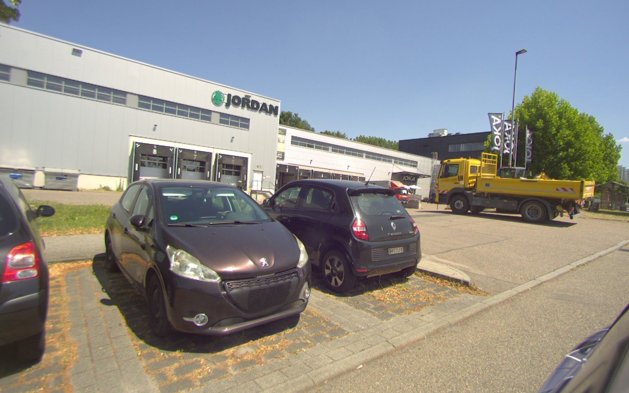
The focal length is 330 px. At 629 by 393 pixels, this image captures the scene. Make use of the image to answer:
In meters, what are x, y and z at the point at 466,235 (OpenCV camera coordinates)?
(4.60, 1.12, 10.06)

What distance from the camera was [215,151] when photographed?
33481mm

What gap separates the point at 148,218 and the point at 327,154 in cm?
4625

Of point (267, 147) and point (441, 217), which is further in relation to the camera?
point (267, 147)

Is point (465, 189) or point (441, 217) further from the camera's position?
point (465, 189)

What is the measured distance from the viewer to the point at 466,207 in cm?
1661

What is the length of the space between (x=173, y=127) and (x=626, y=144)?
1867 inches

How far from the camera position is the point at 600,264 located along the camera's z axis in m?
7.08

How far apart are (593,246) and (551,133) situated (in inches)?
1002

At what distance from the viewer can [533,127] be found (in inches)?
1240

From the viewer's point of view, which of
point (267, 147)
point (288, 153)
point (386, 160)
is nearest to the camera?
point (267, 147)

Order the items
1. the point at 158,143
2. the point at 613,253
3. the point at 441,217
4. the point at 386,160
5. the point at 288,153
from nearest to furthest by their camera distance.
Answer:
1. the point at 613,253
2. the point at 441,217
3. the point at 158,143
4. the point at 288,153
5. the point at 386,160

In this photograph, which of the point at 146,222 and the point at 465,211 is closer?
the point at 146,222

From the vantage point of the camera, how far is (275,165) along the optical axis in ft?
125

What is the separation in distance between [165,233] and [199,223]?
0.34 m

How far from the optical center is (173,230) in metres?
3.32

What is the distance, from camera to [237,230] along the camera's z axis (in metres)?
3.60

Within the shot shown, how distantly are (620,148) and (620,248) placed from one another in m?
37.6

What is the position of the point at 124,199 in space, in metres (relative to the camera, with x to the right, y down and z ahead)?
(-2.83, 0.04, 4.89)

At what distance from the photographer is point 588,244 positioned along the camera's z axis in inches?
369

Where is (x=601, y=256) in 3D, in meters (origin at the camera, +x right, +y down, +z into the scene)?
(6.82, 1.38, 7.95)

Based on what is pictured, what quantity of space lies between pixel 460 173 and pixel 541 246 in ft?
27.8

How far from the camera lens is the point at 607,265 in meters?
7.03
